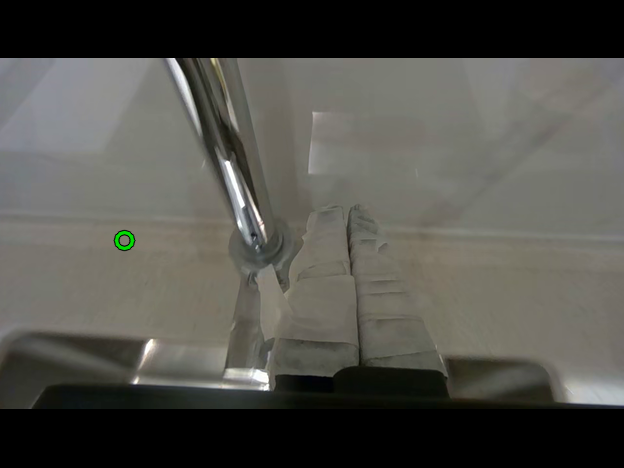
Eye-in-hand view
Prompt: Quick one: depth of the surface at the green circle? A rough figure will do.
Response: about 331 mm

